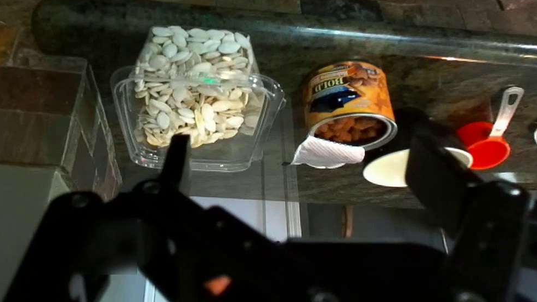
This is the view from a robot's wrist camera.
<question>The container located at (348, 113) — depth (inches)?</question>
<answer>14in</answer>
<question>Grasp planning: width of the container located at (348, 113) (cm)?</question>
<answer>8cm</answer>
